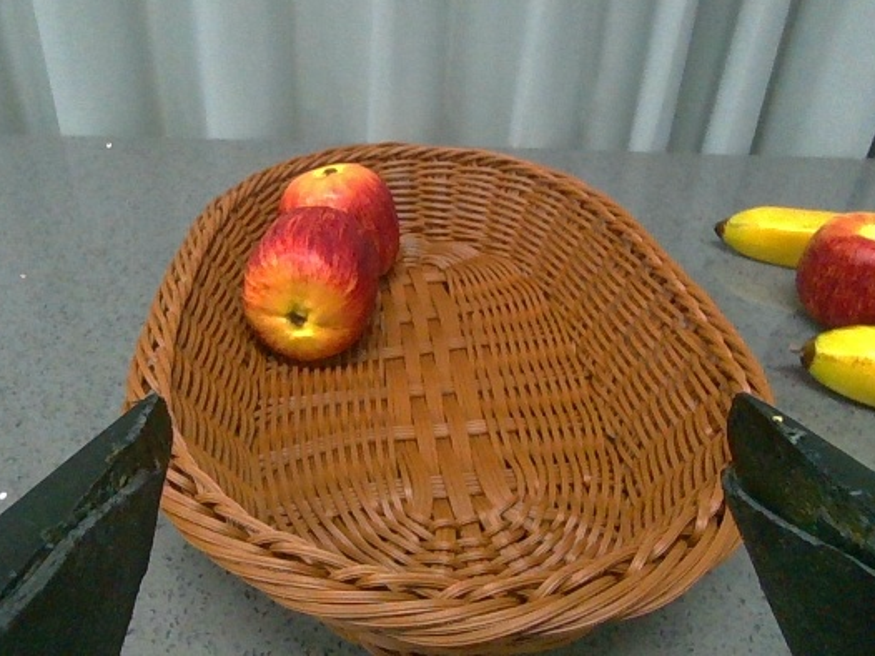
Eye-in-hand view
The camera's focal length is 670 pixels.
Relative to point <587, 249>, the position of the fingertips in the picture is lower.
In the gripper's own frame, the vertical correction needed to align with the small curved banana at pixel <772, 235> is 0.136 metres down.
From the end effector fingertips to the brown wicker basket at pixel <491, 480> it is 0.182 metres.
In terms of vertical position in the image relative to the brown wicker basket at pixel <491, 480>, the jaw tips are further up.
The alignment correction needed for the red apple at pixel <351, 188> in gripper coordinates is 0.023 metres left and 0.075 metres down.
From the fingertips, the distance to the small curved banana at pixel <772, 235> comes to 0.433 metres.
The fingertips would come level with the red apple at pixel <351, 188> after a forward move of 0.255 metres.
